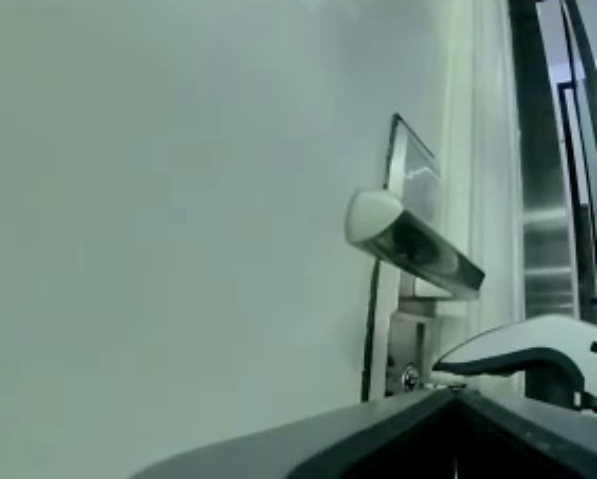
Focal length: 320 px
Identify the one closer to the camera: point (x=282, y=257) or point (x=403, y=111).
point (x=282, y=257)

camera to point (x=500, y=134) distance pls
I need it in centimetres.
32.3 centimetres

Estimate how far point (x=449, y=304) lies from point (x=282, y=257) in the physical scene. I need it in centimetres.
16.1 centimetres

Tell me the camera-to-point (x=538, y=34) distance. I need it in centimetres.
62.6 centimetres

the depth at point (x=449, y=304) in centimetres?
24.5 centimetres

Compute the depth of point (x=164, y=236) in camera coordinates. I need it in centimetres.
12.9 centimetres

